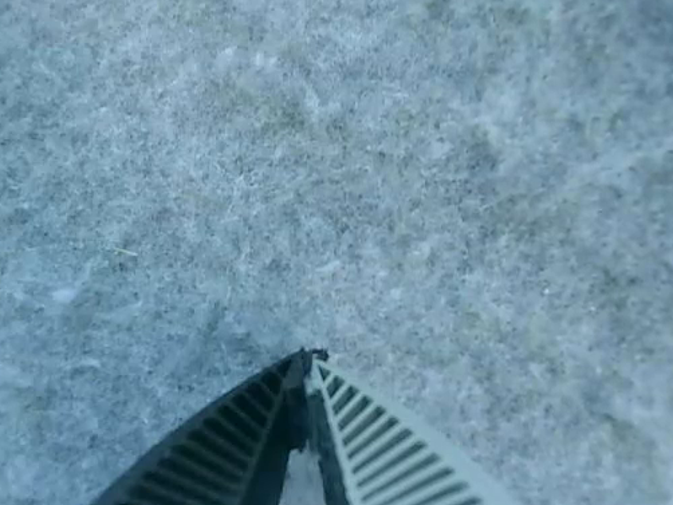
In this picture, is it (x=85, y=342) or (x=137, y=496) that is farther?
(x=85, y=342)

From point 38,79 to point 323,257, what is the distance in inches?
3.29

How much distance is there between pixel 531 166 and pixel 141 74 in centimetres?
9.4

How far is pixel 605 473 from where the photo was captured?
12.6cm

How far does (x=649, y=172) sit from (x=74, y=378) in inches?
5.37

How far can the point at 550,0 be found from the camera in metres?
0.14

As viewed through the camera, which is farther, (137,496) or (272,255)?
(272,255)

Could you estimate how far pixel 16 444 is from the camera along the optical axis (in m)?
0.14

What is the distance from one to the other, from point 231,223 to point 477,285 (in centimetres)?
5.8

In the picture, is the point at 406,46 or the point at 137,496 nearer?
the point at 137,496

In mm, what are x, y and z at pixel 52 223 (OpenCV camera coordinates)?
(-68, -7, 144)

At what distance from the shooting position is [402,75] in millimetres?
142

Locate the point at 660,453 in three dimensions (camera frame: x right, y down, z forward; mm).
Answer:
(67, 42, 126)

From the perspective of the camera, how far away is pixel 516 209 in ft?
0.45

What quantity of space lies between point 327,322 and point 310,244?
0.060ft

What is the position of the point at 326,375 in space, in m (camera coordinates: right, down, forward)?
(-0.002, 0.025, 0.121)

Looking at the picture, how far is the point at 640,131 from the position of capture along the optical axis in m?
0.14

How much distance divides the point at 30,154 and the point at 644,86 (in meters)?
0.14

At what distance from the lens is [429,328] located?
0.437 feet

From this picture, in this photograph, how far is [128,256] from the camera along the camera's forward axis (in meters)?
0.14

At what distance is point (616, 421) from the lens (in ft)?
0.42
